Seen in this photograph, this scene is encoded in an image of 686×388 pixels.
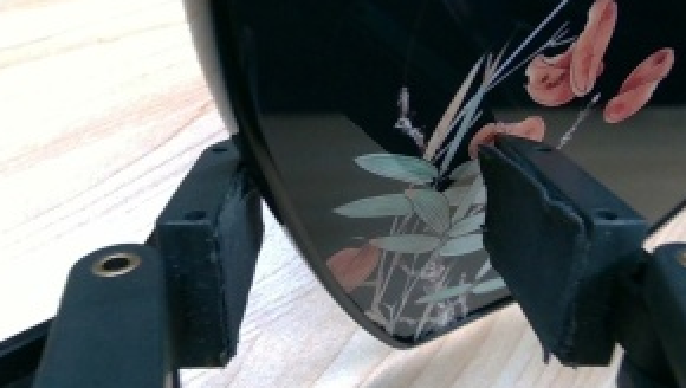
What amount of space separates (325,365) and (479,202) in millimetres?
79

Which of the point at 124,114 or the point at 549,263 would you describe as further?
the point at 124,114

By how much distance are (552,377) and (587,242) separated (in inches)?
4.73

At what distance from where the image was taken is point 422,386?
0.16 m

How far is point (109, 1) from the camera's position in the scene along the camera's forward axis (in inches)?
9.74

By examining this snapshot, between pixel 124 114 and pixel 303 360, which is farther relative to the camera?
pixel 124 114

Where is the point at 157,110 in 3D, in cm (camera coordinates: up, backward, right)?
(3.4, -21.0, -7.6)

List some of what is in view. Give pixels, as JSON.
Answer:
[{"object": "plate", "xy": [500, 22]}]

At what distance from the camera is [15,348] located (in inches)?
2.59

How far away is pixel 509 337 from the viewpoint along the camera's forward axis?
181 millimetres

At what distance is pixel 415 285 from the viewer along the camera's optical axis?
0.12m

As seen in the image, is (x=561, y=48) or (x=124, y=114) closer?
(x=561, y=48)

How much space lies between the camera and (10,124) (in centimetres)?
18.8

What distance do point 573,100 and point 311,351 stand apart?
0.345 feet

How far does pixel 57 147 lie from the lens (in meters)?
0.19

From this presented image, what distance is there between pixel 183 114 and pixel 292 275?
3.35 inches

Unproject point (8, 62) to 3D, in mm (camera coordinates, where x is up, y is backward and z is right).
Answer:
(54, -207, -137)

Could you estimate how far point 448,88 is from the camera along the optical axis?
0.287 ft
